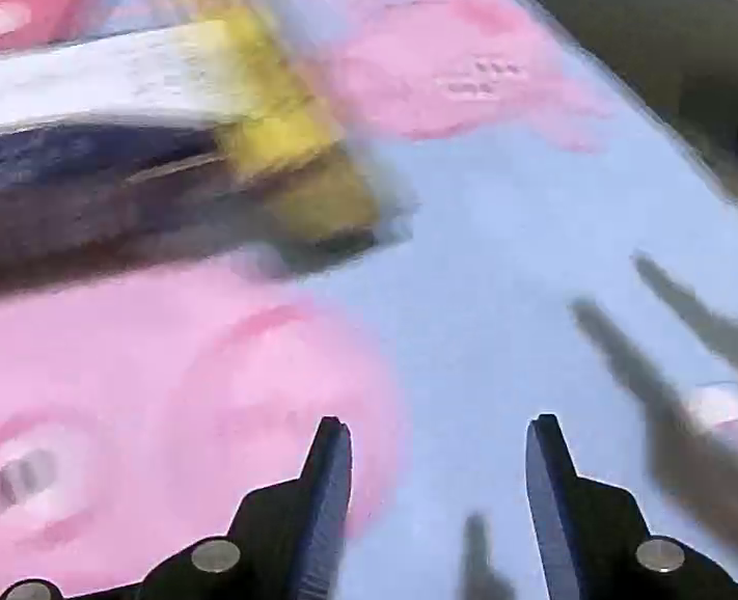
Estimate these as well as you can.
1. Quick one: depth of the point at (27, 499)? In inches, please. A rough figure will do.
Roughly 5 in from the viewpoint.
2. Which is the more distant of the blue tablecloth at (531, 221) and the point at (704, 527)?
The blue tablecloth at (531, 221) is the farther one.
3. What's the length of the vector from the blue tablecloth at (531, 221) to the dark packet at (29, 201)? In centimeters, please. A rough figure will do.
roughly 19 cm
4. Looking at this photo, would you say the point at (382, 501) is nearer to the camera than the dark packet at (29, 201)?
no
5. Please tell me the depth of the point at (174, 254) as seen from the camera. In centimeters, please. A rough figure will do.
The point at (174, 254) sits about 19 cm away.
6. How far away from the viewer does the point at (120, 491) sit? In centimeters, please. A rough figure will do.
Roughly 15 cm from the viewpoint.
